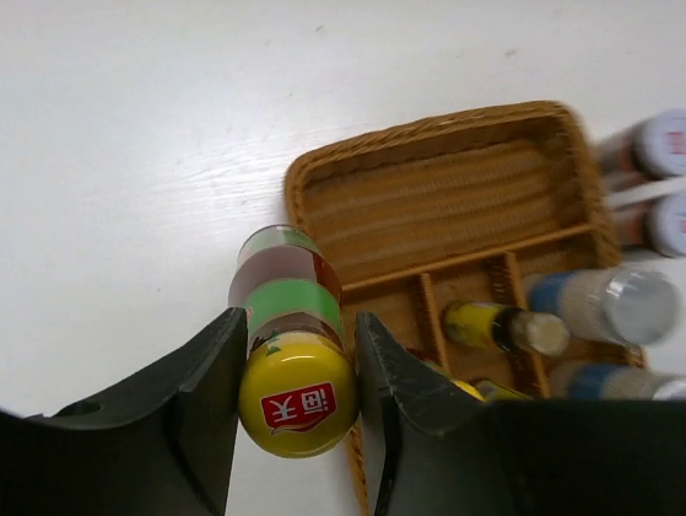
From the camera, how far is the surface at column 350, row 235?
[a] 0.468 metres [b] 0.133 metres [c] 0.250 metres
Answer:
[a] 0.468 metres
Give me the depth of the surface at column 430, row 359.
[a] 0.699 metres [b] 0.465 metres
Answer:
[b] 0.465 metres
Which is closer: the surface at column 460, row 213, the surface at column 195, row 484?
[a] the surface at column 460, row 213 [b] the surface at column 195, row 484
Answer:
[b] the surface at column 195, row 484
Find the distance between the surface at column 360, row 216 and the camera.
[a] 0.246 metres [b] 0.471 metres
Answer:
[b] 0.471 metres
What's the as-the-crow-flies distance from the surface at column 460, row 213 to the surface at column 195, row 484?
[a] 0.435 metres [b] 0.201 metres
Answer:
[a] 0.435 metres
What's the length of the vector from the surface at column 350, row 235 to the surface at column 360, row 216?
[a] 0.040 metres [b] 0.020 metres [c] 0.010 metres [d] 0.005 metres
Answer:
[b] 0.020 metres
Along the viewing direction, how far away is the surface at column 358, row 205?
[a] 0.165 metres [b] 0.471 metres [c] 0.279 metres
Answer:
[b] 0.471 metres
